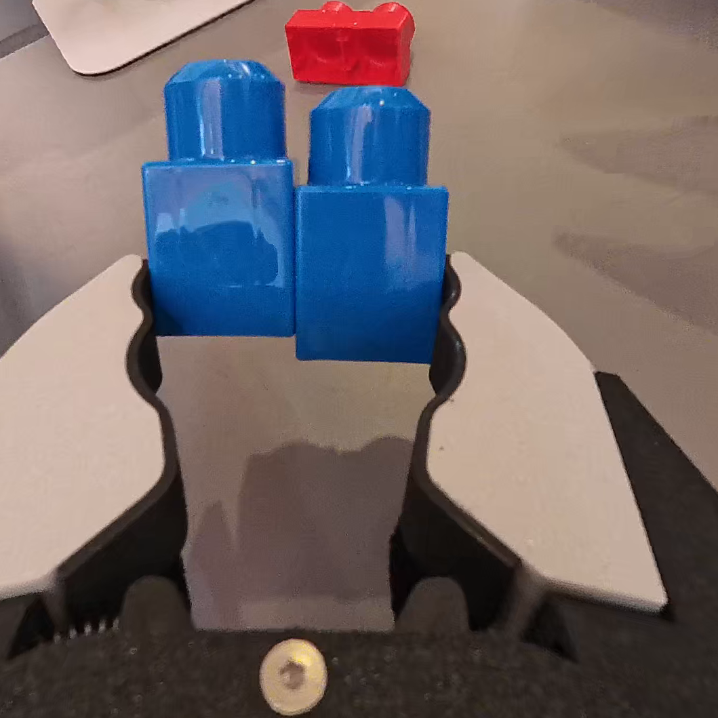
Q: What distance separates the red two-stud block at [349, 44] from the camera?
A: 26.6 centimeters.
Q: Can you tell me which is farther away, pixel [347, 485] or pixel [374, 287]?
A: Pixel [347, 485].
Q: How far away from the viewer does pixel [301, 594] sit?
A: 18.0 centimeters.
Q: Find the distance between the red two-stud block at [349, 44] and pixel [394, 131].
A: 19.7 centimeters.
